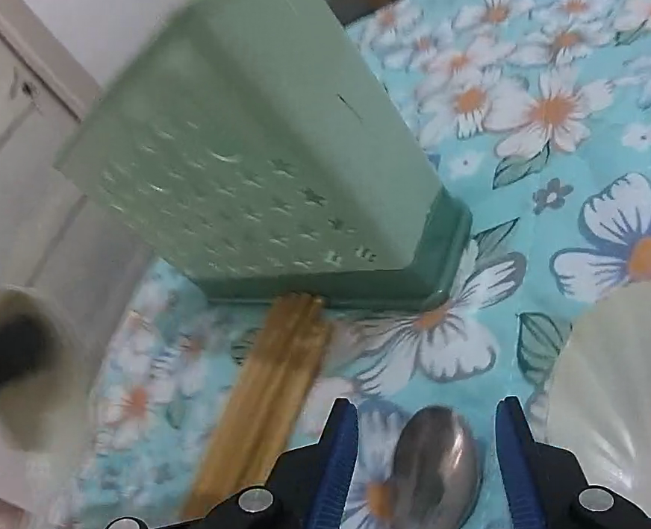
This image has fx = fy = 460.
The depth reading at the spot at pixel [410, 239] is 7 inches.
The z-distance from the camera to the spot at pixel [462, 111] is 9 inches.
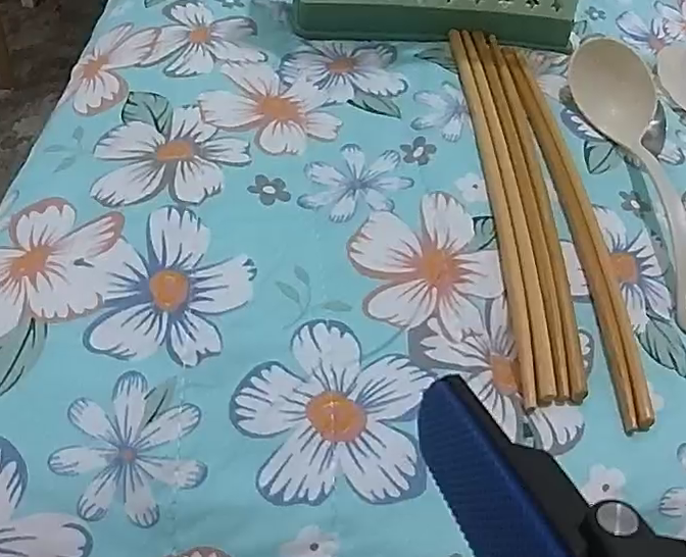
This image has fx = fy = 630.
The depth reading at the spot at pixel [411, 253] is 10 inches.
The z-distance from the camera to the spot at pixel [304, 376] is 8 inches.
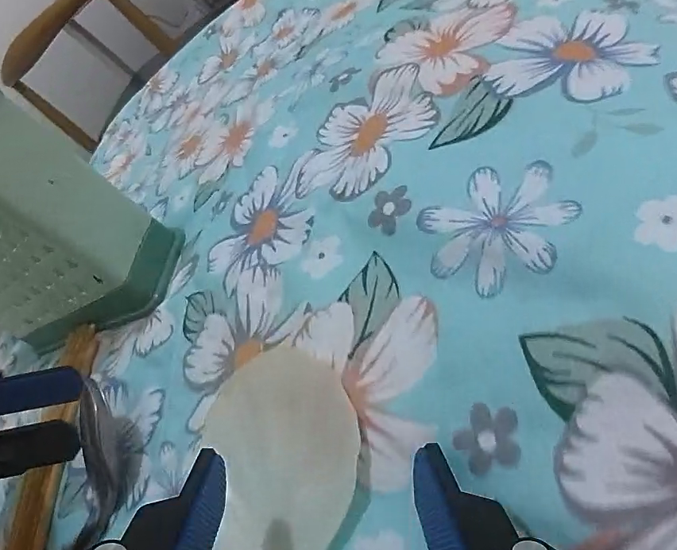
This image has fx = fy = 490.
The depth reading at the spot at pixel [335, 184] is 8 inches.
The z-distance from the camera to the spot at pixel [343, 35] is 11 inches.
